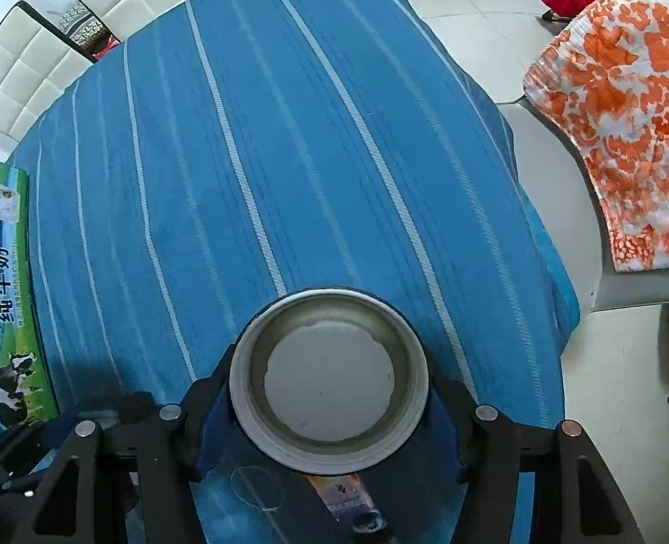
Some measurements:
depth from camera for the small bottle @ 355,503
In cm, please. Around 12.2 cm
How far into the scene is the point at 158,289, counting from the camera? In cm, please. Around 14.4 cm
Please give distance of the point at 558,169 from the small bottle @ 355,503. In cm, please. Around 51.7 cm
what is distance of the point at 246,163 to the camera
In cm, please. Around 14.2 cm
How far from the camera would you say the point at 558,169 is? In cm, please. Around 38.0 cm
